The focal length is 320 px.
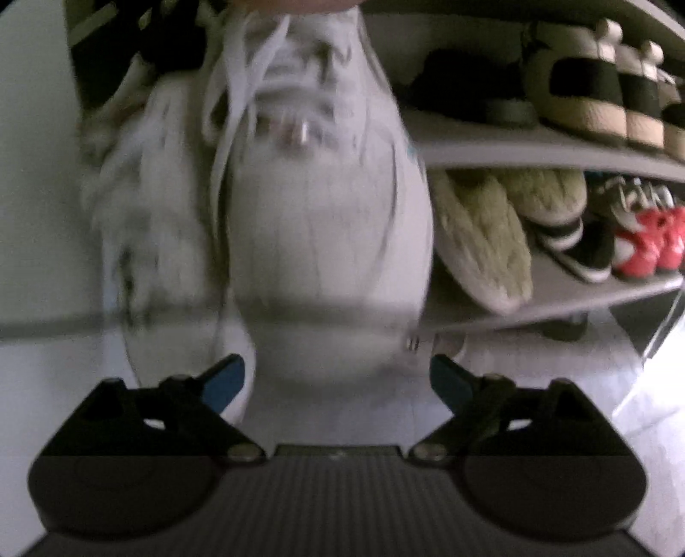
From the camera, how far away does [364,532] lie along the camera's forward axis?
0.038 m

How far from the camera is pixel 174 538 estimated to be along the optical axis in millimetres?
32

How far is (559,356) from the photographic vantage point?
445mm

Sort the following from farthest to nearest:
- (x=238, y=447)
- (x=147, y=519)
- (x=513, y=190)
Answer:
1. (x=513, y=190)
2. (x=238, y=447)
3. (x=147, y=519)

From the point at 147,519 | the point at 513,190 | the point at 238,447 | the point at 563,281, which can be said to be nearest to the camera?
the point at 147,519

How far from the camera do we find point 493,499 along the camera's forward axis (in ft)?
0.138

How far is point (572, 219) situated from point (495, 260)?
107 mm

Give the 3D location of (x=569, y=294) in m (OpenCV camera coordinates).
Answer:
(0.263, 0.004, 0.304)

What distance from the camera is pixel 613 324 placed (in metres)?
0.462

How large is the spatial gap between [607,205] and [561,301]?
141 mm

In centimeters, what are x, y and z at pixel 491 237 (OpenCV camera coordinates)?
(13.5, -4.8, 26.4)

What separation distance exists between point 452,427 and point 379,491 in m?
0.030

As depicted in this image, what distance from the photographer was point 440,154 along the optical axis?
200 mm

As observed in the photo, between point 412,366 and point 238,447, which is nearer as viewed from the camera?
point 238,447

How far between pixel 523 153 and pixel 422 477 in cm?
23.2

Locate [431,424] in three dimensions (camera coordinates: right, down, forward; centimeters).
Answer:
(12.3, 18.4, 40.2)

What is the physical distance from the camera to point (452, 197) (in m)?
0.262

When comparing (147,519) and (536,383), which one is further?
(536,383)

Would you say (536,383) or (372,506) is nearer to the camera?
(372,506)

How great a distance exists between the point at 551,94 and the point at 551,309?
0.229 meters

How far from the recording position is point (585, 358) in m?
0.427

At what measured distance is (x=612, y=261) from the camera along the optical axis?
0.289 m

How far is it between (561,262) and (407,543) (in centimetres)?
40.6
